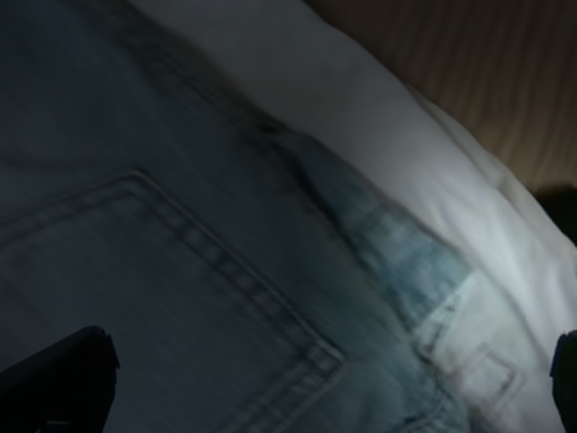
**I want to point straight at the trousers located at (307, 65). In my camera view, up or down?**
Up

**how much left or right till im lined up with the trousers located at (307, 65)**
1.2 centimeters to the left

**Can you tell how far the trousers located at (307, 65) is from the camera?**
~21.1 centimeters

